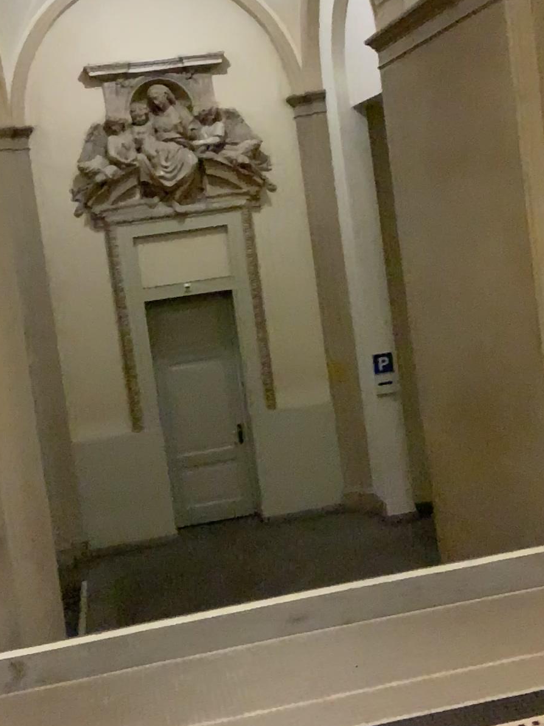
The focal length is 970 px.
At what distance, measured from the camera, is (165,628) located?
3.48 m

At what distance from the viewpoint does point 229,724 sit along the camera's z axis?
2819mm

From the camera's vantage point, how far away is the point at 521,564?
143 inches

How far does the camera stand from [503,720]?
2.69 m

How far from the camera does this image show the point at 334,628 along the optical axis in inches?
132

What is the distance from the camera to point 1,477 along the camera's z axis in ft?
16.1

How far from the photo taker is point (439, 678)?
2.92 metres

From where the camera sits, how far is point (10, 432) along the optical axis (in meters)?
5.03

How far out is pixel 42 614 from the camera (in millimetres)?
4859
